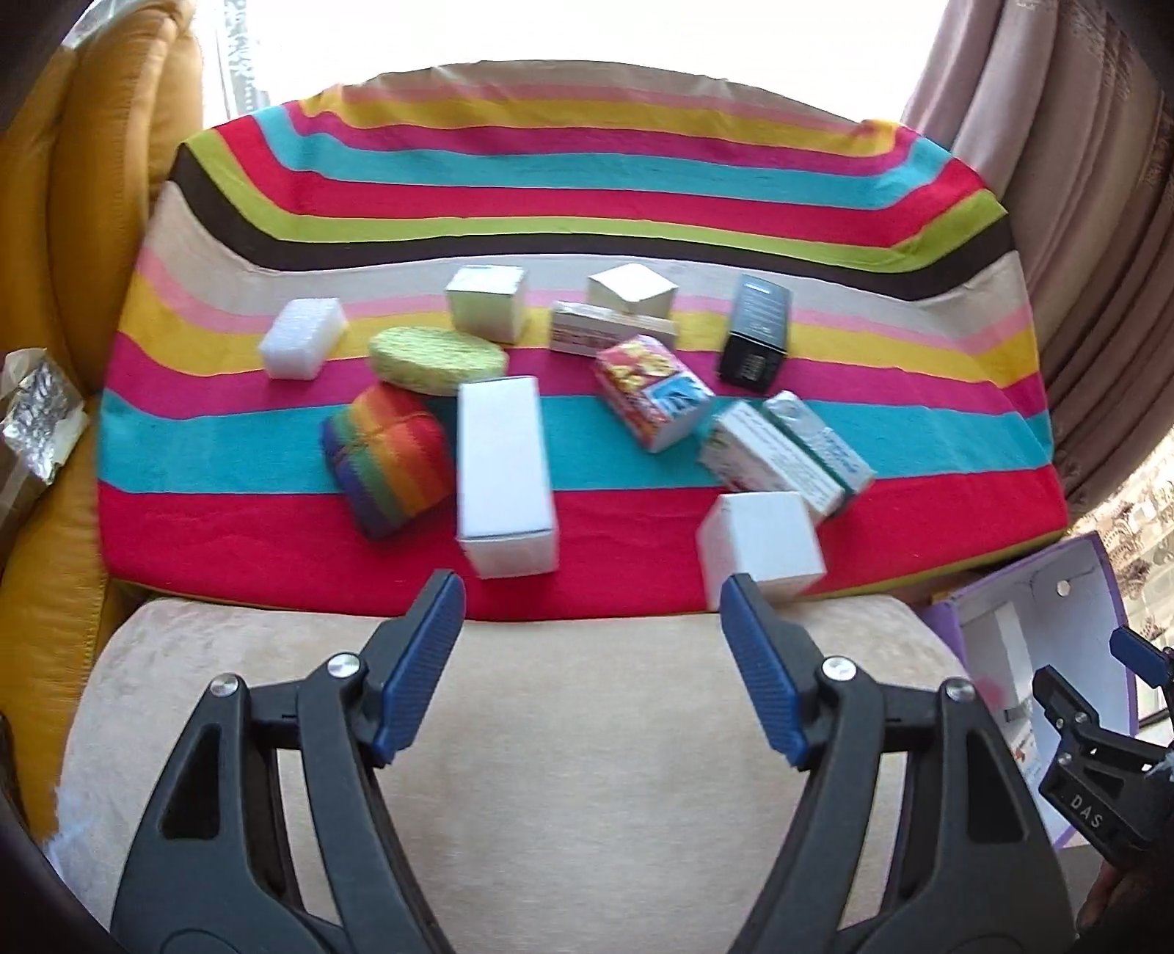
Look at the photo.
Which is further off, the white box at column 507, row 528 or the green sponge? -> It would be the green sponge.
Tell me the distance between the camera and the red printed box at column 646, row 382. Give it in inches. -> It's 9.2 in away.
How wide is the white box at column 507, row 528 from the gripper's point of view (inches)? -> I'd estimate 1.5 in.
